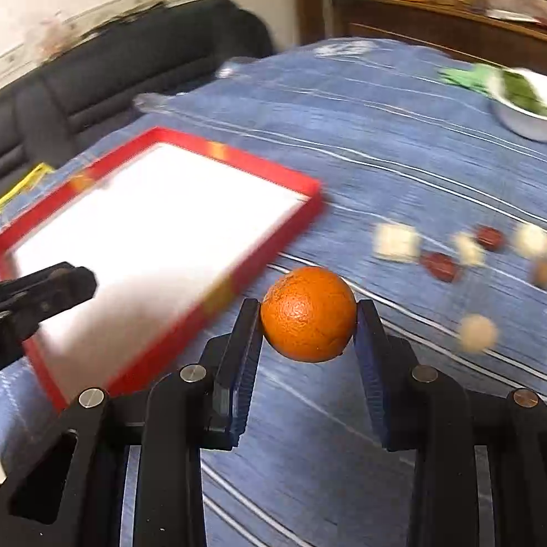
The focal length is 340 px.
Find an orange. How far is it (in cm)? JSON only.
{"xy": [309, 313], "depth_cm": 10.3}
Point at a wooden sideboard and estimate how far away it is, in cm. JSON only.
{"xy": [504, 31], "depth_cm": 61.0}
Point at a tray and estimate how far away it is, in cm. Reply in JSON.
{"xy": [254, 162], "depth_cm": 31.9}
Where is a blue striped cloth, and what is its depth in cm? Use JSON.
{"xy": [422, 132], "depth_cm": 37.4}
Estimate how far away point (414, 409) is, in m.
0.065
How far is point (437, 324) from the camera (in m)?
0.204
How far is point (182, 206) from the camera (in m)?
0.310
